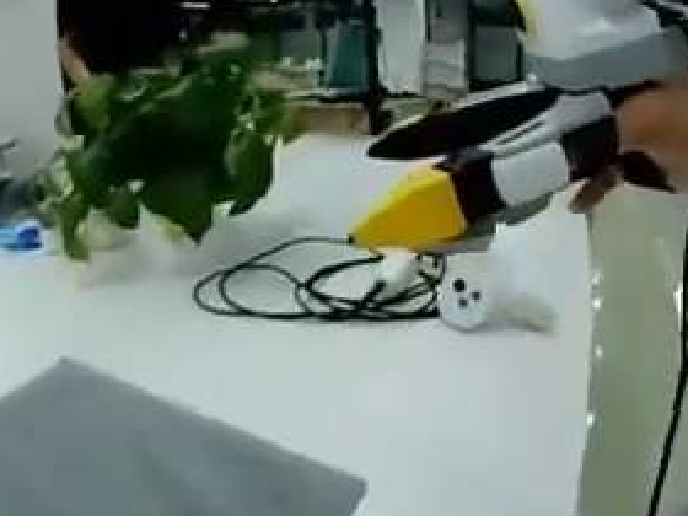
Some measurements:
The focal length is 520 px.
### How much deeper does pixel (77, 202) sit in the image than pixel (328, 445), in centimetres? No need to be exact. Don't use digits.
twenty-five centimetres

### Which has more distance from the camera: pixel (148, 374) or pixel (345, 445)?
pixel (148, 374)

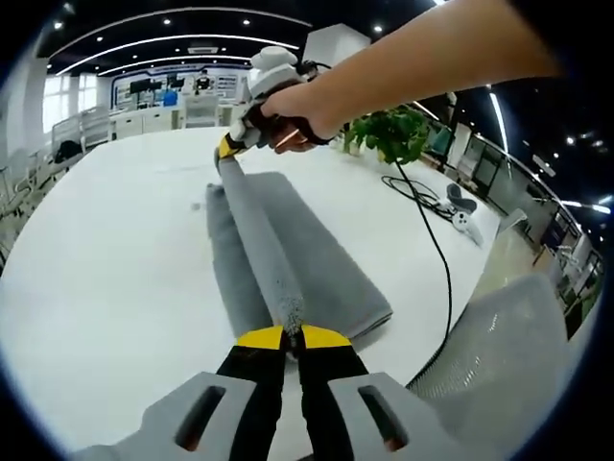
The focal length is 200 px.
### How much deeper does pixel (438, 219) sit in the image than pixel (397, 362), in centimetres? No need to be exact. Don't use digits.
thirty-six centimetres

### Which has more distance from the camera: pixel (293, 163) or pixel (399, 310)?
pixel (293, 163)

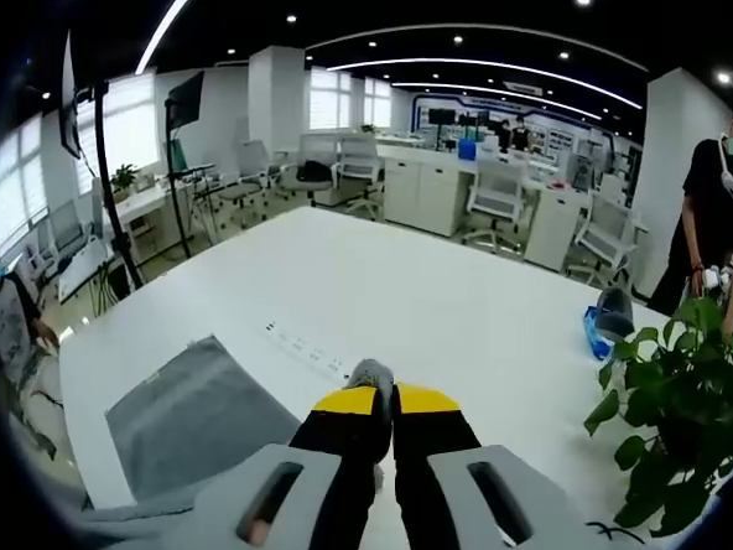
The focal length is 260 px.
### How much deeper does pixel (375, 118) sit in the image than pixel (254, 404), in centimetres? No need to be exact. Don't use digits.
five hundred forty-one centimetres

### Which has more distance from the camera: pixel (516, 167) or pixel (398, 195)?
pixel (398, 195)

